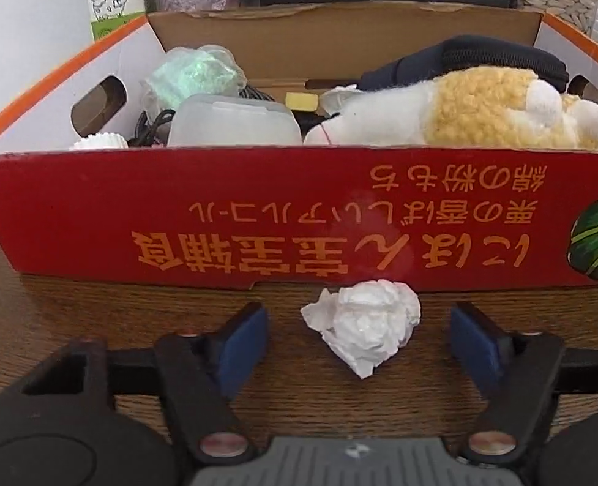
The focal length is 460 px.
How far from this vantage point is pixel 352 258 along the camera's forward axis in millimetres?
164

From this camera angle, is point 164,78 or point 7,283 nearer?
point 7,283

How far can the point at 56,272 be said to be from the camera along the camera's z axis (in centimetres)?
19.4

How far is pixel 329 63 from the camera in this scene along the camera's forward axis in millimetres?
332

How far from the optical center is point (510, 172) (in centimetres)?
13.1

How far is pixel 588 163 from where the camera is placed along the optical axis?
125 millimetres

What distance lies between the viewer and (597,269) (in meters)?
0.158

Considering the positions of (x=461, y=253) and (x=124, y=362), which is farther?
(x=461, y=253)

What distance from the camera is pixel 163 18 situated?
1.046ft

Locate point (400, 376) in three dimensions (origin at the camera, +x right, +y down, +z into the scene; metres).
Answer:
(0.034, 0.046, 0.149)

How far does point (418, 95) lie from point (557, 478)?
0.141 meters

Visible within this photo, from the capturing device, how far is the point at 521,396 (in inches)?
2.76

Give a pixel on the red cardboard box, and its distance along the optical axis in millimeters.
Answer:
(302, 218), 152 millimeters

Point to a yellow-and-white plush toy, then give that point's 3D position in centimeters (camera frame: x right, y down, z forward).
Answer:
(486, 117), at (6.1, -4.1, 13.6)

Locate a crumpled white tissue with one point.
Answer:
(363, 325)

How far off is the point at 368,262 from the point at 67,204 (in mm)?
117

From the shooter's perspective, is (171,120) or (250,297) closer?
(250,297)

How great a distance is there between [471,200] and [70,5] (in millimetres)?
648

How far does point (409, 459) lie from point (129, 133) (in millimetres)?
271

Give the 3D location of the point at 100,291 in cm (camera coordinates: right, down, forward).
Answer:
(-8.9, 2.3, 19.0)
